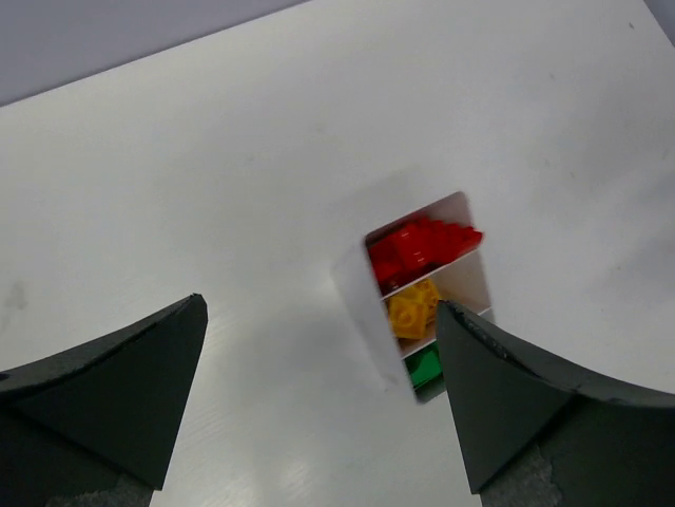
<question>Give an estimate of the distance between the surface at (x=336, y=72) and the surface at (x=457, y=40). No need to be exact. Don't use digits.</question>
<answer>sixteen centimetres</answer>
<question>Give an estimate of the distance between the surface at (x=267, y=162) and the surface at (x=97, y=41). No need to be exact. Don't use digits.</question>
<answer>nineteen centimetres</answer>
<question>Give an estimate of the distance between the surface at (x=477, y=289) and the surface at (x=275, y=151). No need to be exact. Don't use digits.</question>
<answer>twenty-four centimetres</answer>
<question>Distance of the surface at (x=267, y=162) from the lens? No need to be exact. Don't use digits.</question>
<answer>forty-three centimetres</answer>
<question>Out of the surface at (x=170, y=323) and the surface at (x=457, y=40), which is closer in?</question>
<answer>the surface at (x=170, y=323)</answer>
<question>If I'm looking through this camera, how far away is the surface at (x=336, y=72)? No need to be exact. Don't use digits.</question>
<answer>forty-six centimetres</answer>
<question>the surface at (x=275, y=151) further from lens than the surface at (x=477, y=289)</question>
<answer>yes</answer>
